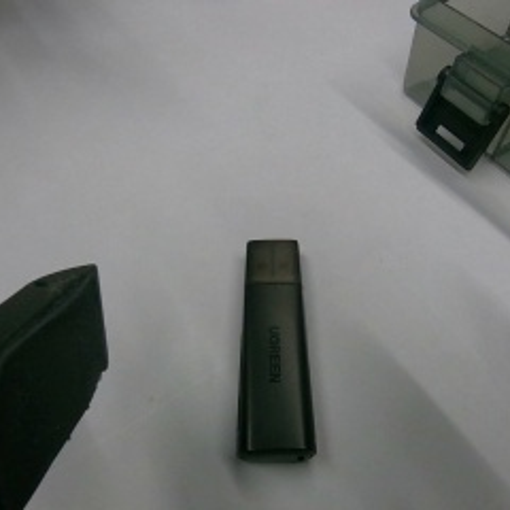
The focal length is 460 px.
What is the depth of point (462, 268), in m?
0.14
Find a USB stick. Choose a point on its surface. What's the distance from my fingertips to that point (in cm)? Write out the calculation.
Where the fingertips would meet: pixel (316, 281), depth ≈ 11.2 cm
USB stick: pixel (275, 421), depth ≈ 10.7 cm
Forward = object depth - fingertip depth = 10.7 - 11.2 = -0.5 cm
Right of the fingertips ≈ -1.0 cm
Down from the fingertips ≈ 3.2 cm
Straight-line distance = sqrt(forward^2 + right^2 + down^2) = sqrt((-0.5)^2 + (-1.0)^2 + 3.2^2) = 3.4 cm
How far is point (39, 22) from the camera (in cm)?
22.5
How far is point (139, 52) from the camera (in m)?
0.21
